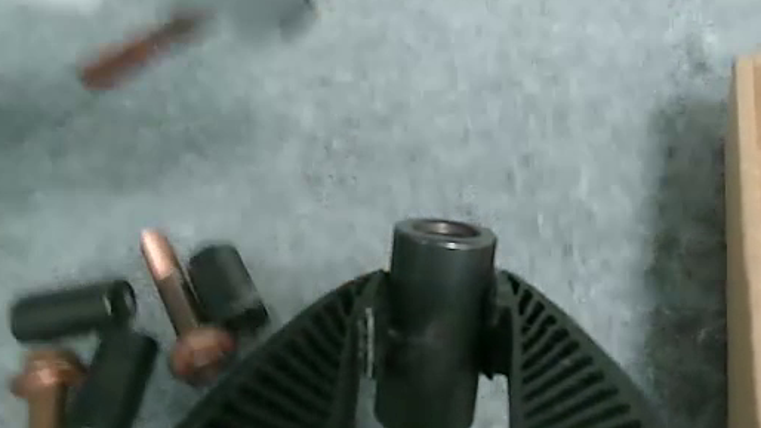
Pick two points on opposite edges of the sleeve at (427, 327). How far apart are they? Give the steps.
Physical size ≈ 1.7 cm
Edge pixels: (389, 322), (482, 336)
Apparent size = sqrt((482 - 389)^2 + (336 - 322)^2) = 94 px
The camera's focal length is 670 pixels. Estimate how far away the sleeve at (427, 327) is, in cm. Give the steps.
Distance from the camera = focal length * physical size / apparent size = 670 * 1.7 / 94 = 12.1 cm
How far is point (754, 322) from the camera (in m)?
0.154
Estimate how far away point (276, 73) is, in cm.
32.5
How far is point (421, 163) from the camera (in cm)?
26.8
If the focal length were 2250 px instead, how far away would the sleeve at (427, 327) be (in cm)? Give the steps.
Distance from the camera = focal length * physical size / apparent size = 2250 * 1.7 / 94 = 40.7 cm
